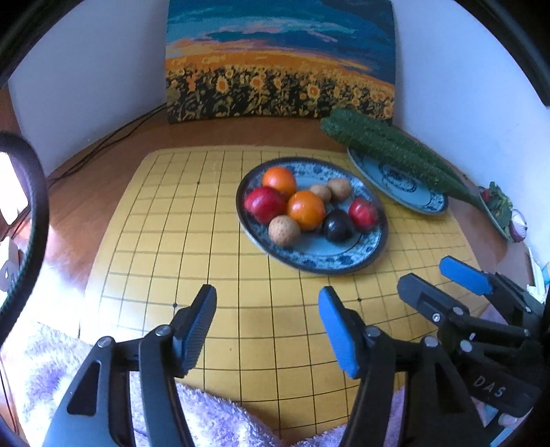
Input: 0.01 meters of clearance, enough for the brown longan-like fruit? Write 1 for yes and 0 for no.
Output: 0
Input: What's the z-distance of the yellow grid mat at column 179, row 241 from the camera?
Output: It's roughly 0.170 meters from the lens.
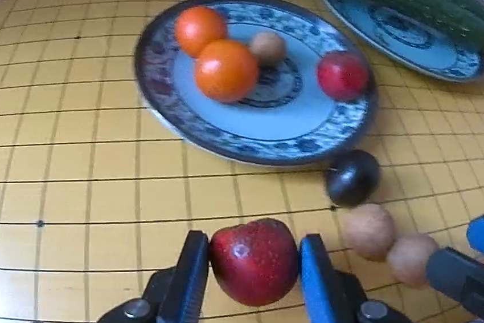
Input: 0.01 meters of clearance, enough for the red apple? Write 1 for yes and 0 for no.
Output: 0
Input: What's the z-distance of the red fruit at column 343, row 75 from the camera?
Output: It's roughly 0.187 meters from the lens.
